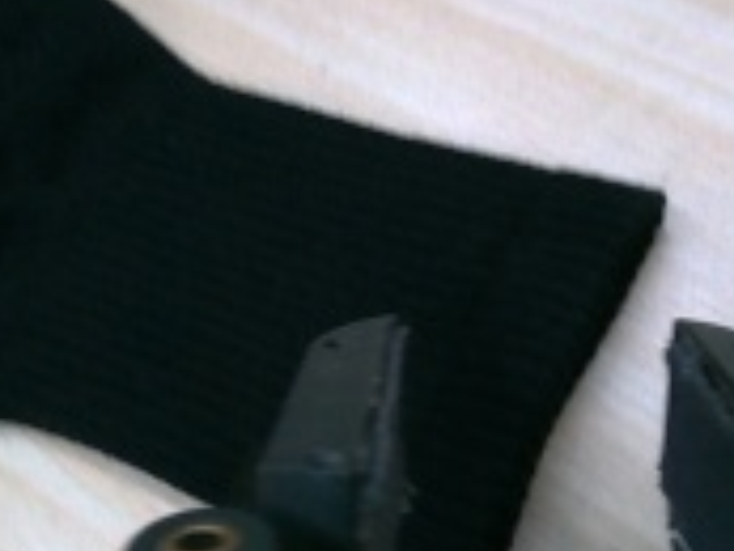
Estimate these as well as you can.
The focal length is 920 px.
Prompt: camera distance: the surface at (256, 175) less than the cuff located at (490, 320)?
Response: no

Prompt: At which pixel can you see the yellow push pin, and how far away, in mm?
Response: not in this picture

